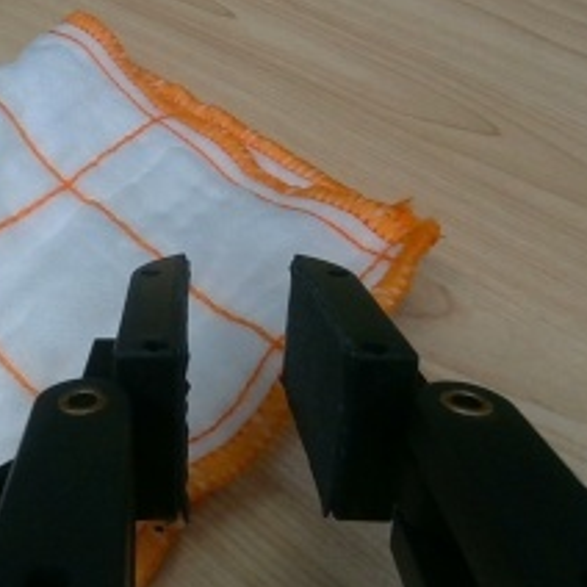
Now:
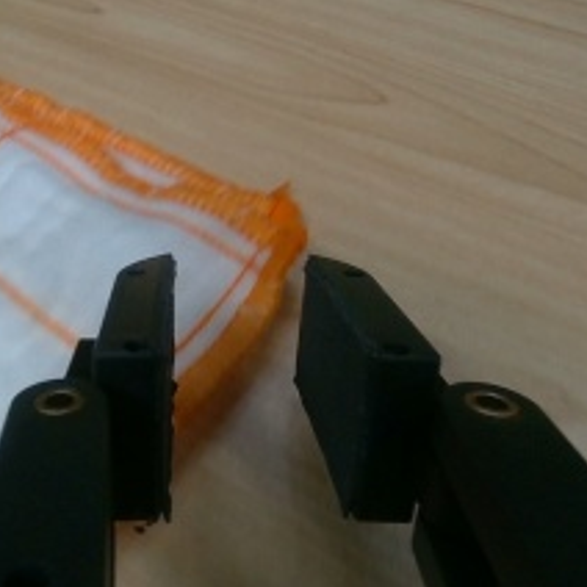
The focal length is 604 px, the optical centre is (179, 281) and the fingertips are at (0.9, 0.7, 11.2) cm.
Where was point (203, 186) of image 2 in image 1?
[335, 189]
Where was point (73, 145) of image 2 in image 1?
[217, 138]
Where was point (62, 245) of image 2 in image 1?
[211, 225]
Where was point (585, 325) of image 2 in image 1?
out of view
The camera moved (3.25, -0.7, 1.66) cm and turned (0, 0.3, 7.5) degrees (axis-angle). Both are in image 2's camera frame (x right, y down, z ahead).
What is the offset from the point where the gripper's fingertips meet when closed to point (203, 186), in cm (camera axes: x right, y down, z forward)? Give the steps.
Match in image 1: (335, 189)
Lens distortion: small
With the camera's turn undone = (335, 189) rotated by (0, -0.3, -7.5) degrees = (318, 170)
Parallax in x = 318 − 203 = 115 px
Pixels from centre = 318 − 179 = 139 px
Depth = (focal length × move right − pixels from centre × move ahead) ÷ parallax = (604 × 3.25 − 139 × 1.66) ÷ 115 = (1963 − 230.74) ÷ 115 = 1732.26 ÷ 115 = 15.1 cm
Right of the camera = (x − centre x) × depth ÷ focal length = (203 − 179) × 15.1 ÷ 604 = 0.6 cm
Down from the camera = (y − centre y) × depth ÷ focal length = (186 − 281) × 15.1 ÷ 604 = -2.4 cm
Offset = (right, down, depth) − fingertips = (0.6, -2.4, 15.1) − (0.9, 0.7, 11.2) = (-0.3, -3.1, 3.9) cm
Would closing now pinch that exact spot? no
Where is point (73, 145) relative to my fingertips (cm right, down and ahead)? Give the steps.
Match in image 1: (217, 138)
Lens distortion: small
With the camera's turn undone = (217, 138) rotated by (0, -0.3, -7.5) degrees = (195, 135)
Parallax in x = 195 − 73 = 122 px
Pixels from centre = 195 − 179 = 16 px
Depth = (focal length × move right − pixels from centre × move ahead) ÷ parallax = (604 × 3.25 − 16 × 1.66) ÷ 122 = (1963 − 26.56) ÷ 122 = 1936.44 ÷ 122 = 15.9 cm
Right of the camera = (x − centre x) × depth ÷ focal length = (73 − 179) × 15.9 ÷ 604 = -2.8 cm
Down from the camera = (y − centre y) × depth ÷ focal length = (145 − 281) × 15.9 ÷ 604 = -3.6 cm
Offset = (right, down, depth) − fingertips = (-2.8, -3.6, 15.9) − (0.9, 0.7, 11.2) = (-3.7, -4.3, 4.7) cm
Would closing now pinch that exact spot? no
